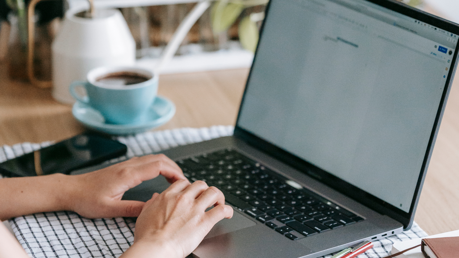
| camera-to-laptop keyboard at (x=266, y=195) distance | 84.9 cm |
| depth of the blue saucer at (x=99, y=123) | 103.1 cm |
| depth reading for the keyboard key at (x=301, y=228) | 78.7 cm |
| distance the blue coffee cup at (x=118, y=95) to the blue saucer at (x=99, y=123) | 5.6 cm |
| camera-to-white ceramic pitcher at (x=89, y=48) distance | 109.0 cm |
